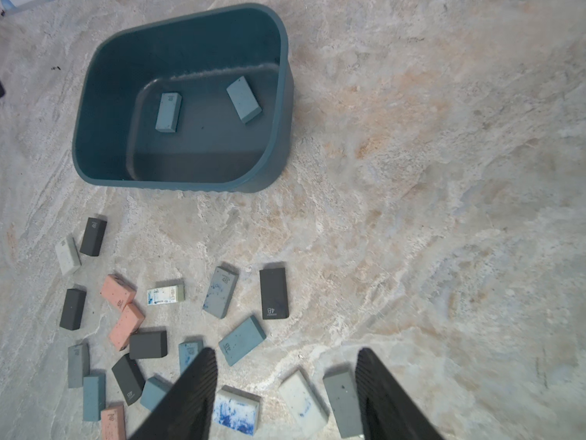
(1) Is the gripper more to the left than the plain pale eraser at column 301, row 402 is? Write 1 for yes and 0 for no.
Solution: 1
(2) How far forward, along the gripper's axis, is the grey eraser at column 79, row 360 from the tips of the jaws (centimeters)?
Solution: 14.3 cm.
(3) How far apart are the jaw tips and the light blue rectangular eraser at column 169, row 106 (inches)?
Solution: 12.6 in.
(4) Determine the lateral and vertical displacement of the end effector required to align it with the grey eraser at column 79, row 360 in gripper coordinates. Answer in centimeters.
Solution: Left by 25.4 cm and down by 20.0 cm.
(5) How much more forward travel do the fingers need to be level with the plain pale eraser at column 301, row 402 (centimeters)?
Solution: 7.7 cm.
